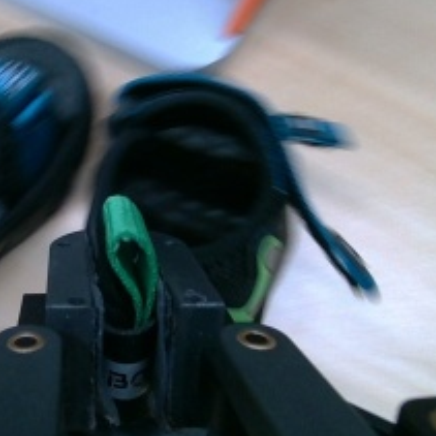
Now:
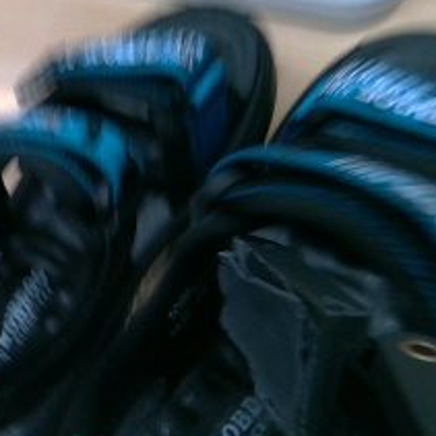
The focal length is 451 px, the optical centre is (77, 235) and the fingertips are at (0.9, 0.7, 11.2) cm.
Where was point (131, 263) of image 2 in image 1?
out of view
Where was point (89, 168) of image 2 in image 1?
out of view
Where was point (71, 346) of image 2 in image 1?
out of view
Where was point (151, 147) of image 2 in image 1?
out of view
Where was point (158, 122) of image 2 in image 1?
out of view
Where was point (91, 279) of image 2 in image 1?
out of view
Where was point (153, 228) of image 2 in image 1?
out of view
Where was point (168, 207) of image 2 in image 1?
[3, 210]
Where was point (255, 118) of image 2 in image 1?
[78, 141]
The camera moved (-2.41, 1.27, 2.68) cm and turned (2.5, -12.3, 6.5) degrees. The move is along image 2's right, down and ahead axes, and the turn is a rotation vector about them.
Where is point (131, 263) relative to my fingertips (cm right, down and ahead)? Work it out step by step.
In image 1: out of view, so can't triangulate
Estimated depth ≈ 13.8 cm
Right of the camera = (x - centre x) × depth / focal length = (131 - 77) × 13.8 / 451 = 1.7 cm
Down from the camera = (y - centre y) × depth / focal length = (263 - 235) × 13.8 / 451 = 0.9 cm
Offset = (right, down, depth) - fingertips = (1.7, 0.9, 13.8) - (0.9, 0.7, 11.2) = (0.8, 0.2, 2.6) cm
Between the fingers? no
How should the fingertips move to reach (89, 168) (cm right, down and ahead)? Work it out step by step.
In image 1: out of view, so can't triangulate
Estimated depth ≈ 12.4 cm
Right of the camera = (x - centre x) × depth / focal length = (89 - 77) × 12.4 / 451 = 0.3 cm
Down from the camera = (y - centre y) × depth / focal length = (168 - 235) × 12.4 / 451 = -1.8 cm
Offset = (right, down, depth) - fingertips = (0.3, -1.8, 12.4) - (0.9, 0.7, 11.2) = (-0.6, -2.5, 1.2) cm
Between the fingers? no
